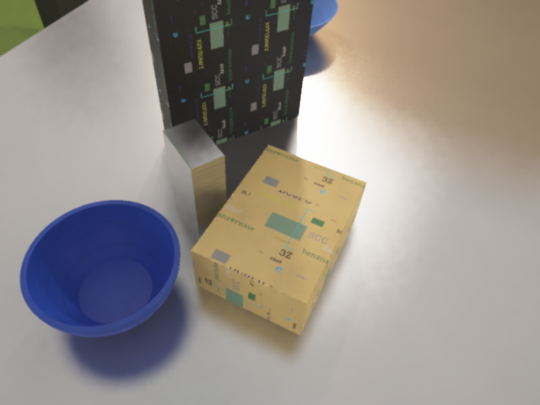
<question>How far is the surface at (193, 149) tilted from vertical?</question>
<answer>90 degrees</answer>
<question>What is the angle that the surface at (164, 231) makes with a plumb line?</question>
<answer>15 degrees</answer>
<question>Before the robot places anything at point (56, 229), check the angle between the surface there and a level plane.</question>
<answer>78 degrees</answer>
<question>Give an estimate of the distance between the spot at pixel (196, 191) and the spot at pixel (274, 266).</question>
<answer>4 inches</answer>
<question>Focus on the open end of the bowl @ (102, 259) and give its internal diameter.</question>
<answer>5 inches</answer>
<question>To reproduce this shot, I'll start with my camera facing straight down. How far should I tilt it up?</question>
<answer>39 degrees</answer>
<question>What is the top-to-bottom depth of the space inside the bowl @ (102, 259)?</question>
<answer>2 inches</answer>
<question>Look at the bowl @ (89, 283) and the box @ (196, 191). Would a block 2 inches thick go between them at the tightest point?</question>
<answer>no</answer>
